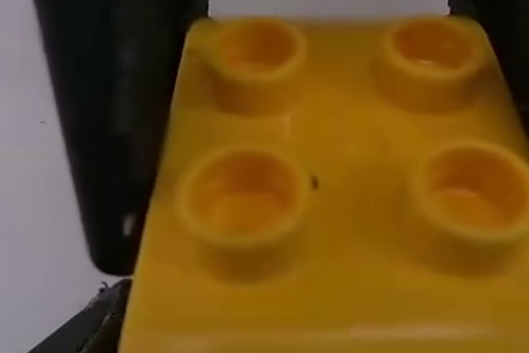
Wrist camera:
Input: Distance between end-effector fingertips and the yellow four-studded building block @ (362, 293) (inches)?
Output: 2.1 inches
